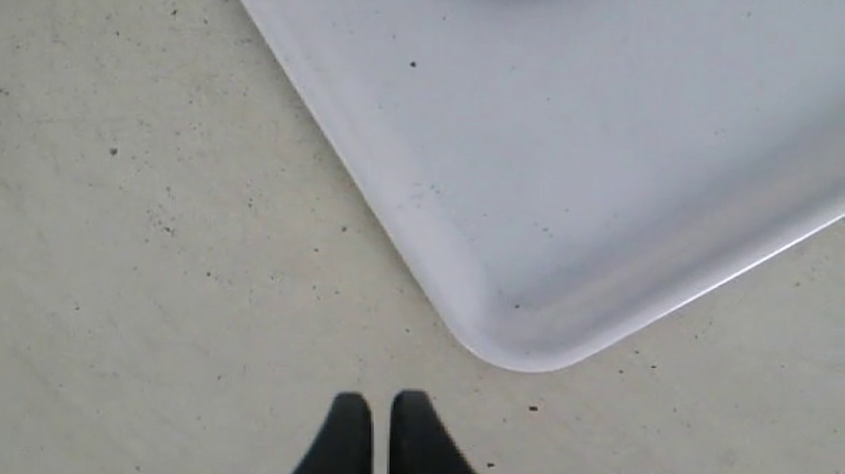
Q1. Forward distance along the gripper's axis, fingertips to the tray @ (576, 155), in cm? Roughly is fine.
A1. 13 centimeters

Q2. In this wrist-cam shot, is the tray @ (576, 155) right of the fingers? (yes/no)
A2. yes

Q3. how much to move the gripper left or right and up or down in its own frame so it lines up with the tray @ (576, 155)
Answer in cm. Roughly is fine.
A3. right: 6 centimeters; up: 2 centimeters

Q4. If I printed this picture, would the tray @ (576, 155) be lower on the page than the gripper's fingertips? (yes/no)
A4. no

